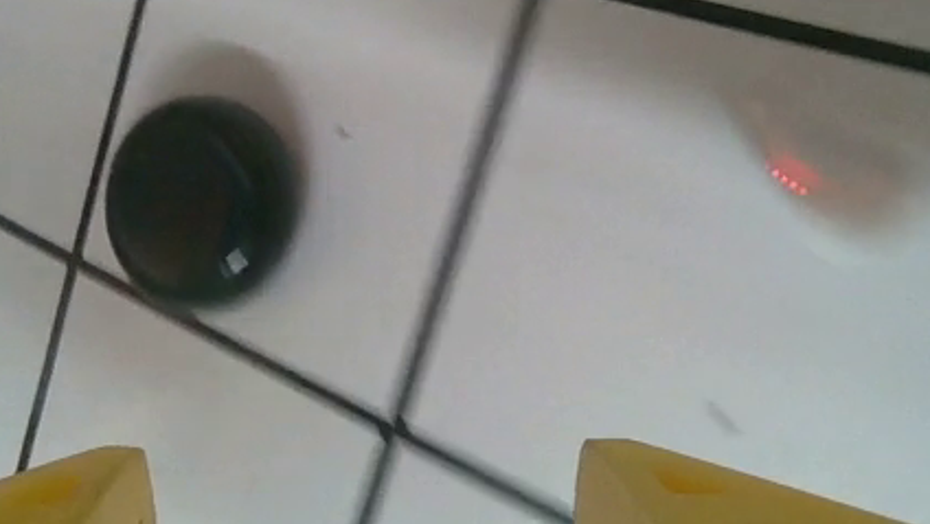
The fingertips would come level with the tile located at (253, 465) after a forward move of 3in.
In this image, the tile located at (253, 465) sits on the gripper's left.
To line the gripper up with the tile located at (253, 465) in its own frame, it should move 1in to the left and 3in down.
